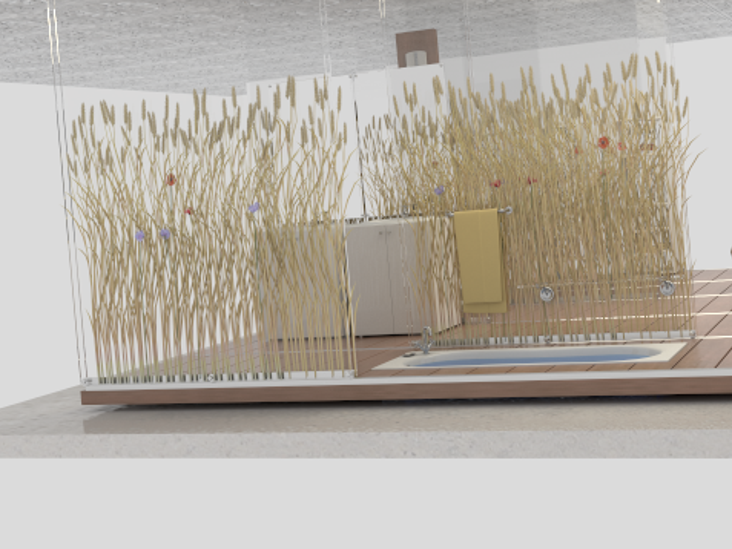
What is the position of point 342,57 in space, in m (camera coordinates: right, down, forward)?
(-0.17, -1.63, 10.17)

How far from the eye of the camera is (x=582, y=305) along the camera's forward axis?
8418mm

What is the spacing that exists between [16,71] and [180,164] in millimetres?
8734

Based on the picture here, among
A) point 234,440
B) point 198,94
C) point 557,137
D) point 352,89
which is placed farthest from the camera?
point 352,89

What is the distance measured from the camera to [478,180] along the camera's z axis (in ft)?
28.2

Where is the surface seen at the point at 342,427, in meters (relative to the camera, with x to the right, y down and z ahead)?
(-0.12, 0.79, 7.12)

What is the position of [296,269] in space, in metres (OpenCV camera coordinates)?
(-0.39, -0.03, 7.72)

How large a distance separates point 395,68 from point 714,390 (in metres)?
3.02

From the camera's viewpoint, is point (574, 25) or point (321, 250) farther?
point (574, 25)

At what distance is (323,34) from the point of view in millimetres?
7607

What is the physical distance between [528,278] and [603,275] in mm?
468

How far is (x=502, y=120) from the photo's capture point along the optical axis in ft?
27.9

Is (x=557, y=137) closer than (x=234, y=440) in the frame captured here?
No

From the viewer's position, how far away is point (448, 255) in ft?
28.6

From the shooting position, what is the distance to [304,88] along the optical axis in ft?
24.9

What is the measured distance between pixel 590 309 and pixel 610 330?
175 millimetres

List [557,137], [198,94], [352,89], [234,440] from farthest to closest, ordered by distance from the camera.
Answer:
[352,89]
[557,137]
[198,94]
[234,440]

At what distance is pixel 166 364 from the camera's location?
8.09 m

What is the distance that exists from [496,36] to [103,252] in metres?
2.77

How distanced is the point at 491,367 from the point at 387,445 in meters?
1.06

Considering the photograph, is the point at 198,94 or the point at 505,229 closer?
the point at 198,94

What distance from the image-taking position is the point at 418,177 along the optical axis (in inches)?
343

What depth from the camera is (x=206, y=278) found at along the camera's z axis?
7937 millimetres
